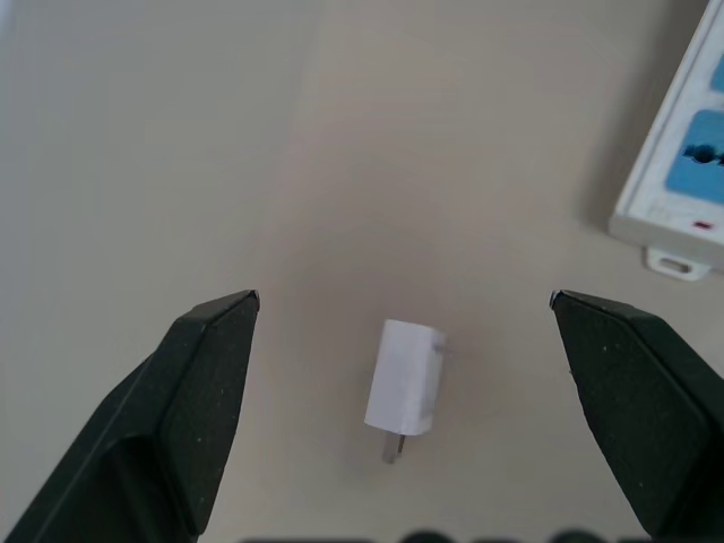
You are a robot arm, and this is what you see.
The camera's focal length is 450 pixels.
direct distance the surface at [666, 188]–the surface at [662, 396] = 13.6 centimeters
farther from camera (the surface at [722, 158] vs the surface at [654, 446]) = The surface at [722, 158]
excess range of the surface at [666, 188] relative to the surface at [671, 338] = 9.8 centimeters
camera distance the surface at [721, 252] minus the surface at [172, 372] = 10.0 centimeters
range the surface at [654, 446] to the surface at [722, 158] = 14.7 centimeters
distance from camera to the surface at [662, 396] = 6.6 centimeters
the surface at [671, 338] → the surface at [721, 252] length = 12.8 centimeters
